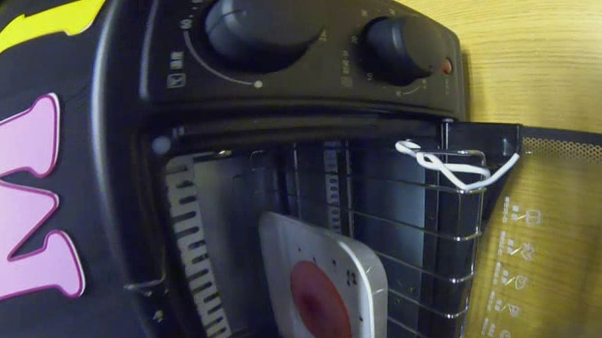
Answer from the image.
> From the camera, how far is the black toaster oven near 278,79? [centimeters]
10.9 cm
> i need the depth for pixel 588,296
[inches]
4.1 in
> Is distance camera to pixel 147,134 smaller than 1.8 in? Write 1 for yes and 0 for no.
0
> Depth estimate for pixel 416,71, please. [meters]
0.126 m
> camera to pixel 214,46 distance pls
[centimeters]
9.6 cm
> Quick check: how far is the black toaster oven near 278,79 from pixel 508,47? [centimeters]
15.9 cm
